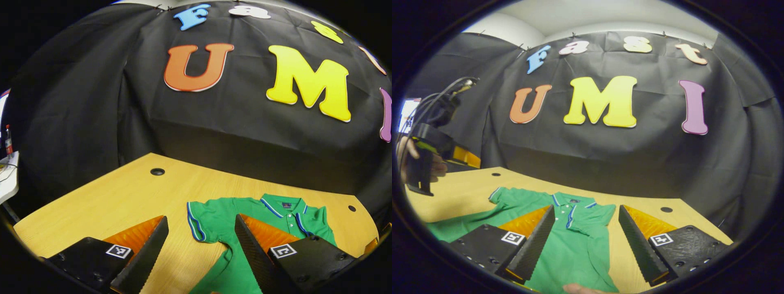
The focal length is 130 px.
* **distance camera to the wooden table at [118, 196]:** 29.1cm.
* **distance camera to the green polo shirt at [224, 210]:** 27.9cm.
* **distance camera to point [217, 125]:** 45.1cm.
